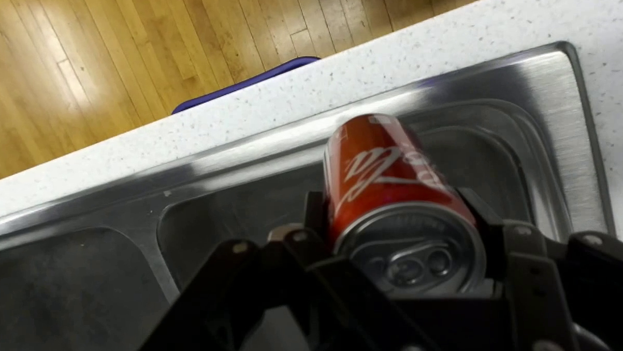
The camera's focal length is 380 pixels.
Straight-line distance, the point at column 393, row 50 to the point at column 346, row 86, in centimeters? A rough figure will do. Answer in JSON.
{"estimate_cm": 4}
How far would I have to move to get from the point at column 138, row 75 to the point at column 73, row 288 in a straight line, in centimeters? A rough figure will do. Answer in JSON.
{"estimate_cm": 89}
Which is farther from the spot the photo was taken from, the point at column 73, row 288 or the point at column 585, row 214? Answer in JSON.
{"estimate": "point at column 73, row 288"}
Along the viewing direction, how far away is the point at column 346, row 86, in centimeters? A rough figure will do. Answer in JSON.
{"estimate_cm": 29}
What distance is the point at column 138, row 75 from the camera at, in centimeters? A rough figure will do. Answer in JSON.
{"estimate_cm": 133}
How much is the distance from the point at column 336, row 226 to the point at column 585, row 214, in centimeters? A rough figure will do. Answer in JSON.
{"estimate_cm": 24}
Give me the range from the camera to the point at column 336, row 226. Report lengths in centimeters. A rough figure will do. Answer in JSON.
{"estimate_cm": 14}
